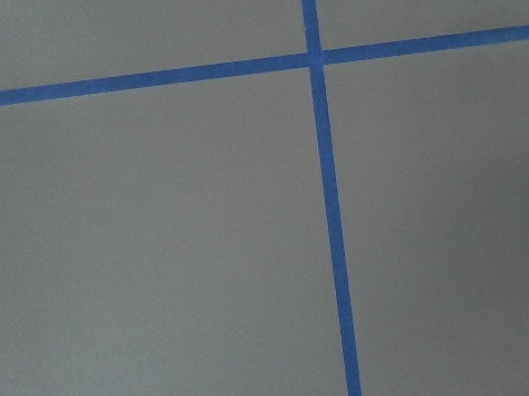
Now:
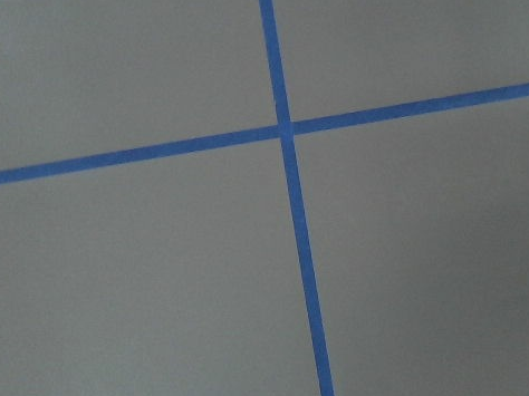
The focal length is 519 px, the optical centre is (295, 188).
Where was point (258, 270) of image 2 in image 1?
[280, 207]
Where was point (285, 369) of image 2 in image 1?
[304, 311]
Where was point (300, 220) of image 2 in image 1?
[327, 156]
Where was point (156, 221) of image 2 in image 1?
[174, 151]
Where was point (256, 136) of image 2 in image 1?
[283, 64]
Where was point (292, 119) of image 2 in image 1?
[323, 48]
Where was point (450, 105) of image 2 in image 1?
[493, 38]
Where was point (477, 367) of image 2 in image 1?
[503, 316]
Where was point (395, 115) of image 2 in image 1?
[434, 47]
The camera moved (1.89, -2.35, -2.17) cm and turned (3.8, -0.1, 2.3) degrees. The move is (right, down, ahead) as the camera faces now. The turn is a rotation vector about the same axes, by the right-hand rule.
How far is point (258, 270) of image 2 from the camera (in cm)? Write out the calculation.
Match in image 1: (280, 207)
Lens distortion: small
With the camera's turn undone = (280, 207) rotated by (-3.8, 0.1, -2.3) degrees = (282, 242)
Shift in y = 242 - 270 = -28 px
Pixels from centre = 242 - 188 = 54 px
Depth = (focal length * move down - pixels from centre * move ahead) / shift = (519 * (-2.35) - 54 * (-2.17)) / (-28) = (-1219.65 - (-117.18)) / (-28) = -1102.47 / (-28) = 39.4 cm
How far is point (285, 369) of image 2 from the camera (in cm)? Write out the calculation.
Match in image 1: (304, 311)
Lens distortion: small
With the camera's turn undone = (304, 311) rotated by (-3.8, 0.1, -2.3) degrees = (311, 347)
Shift in x = 311 - 285 = 26 px
Pixels from centre = 311 - 295 = 16 px
Depth = (focal length * move right - pixels from centre * move ahead) / shift = (519 * 1.89 - 16 * (-2.17)) / 26 = (980.91 - (-34.72)) / 26 = 1015.63 / 26 = 39.1 cm
